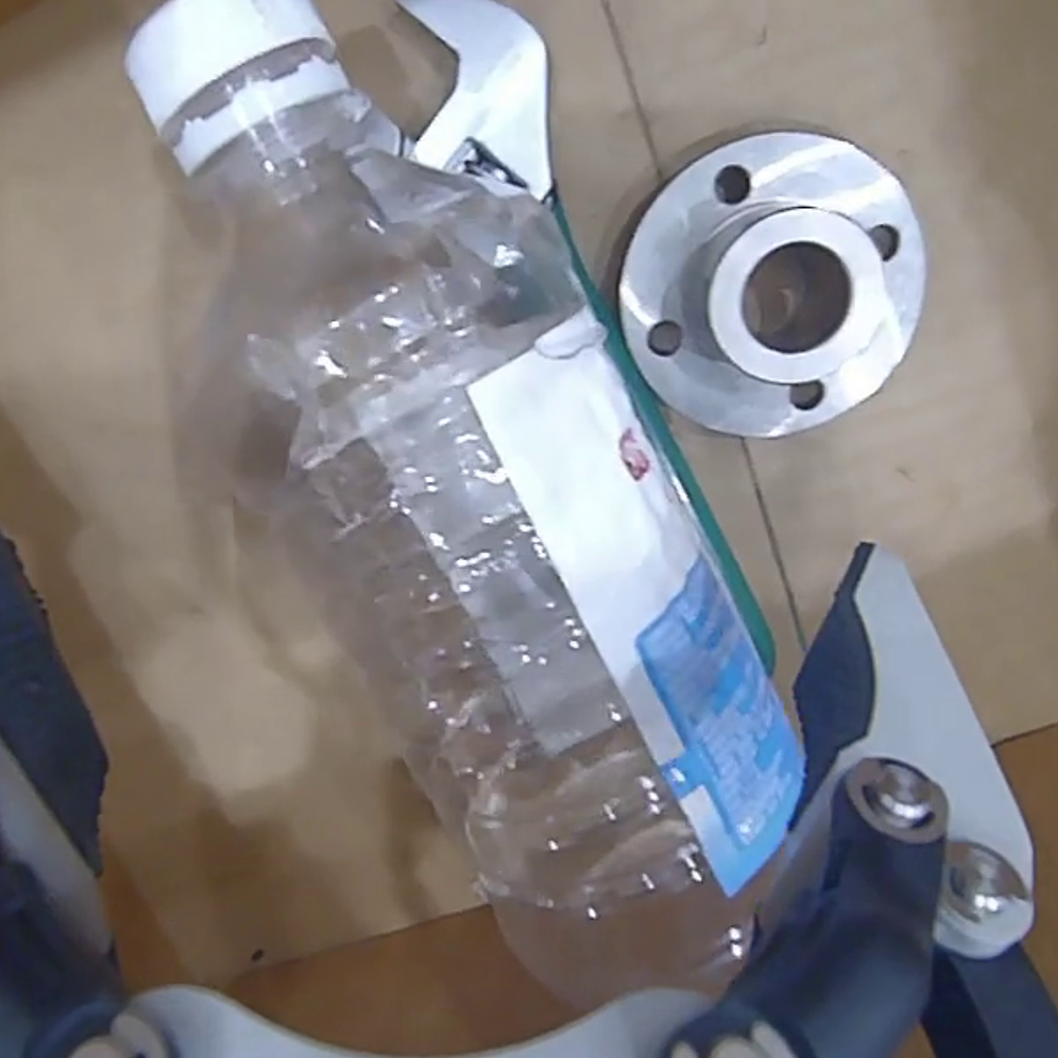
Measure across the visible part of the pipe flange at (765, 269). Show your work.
Physical size ≈ 5.6 cm
Opposite edges: (699, 159), (848, 407)
Size in the image = √((848 - 699)² + (407 - 159)²) = 289 px
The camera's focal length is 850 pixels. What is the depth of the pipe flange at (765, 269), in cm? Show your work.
Distance = focal length · physical size / size in the image = 850 · 5.6 / 289 = 16.5 cm
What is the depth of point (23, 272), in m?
0.176
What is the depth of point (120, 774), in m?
0.207
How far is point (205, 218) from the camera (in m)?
0.170
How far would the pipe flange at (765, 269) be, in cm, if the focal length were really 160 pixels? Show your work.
Distance = focal length · physical size / size in the image = 160 · 5.6 / 289 = 3.1 cm
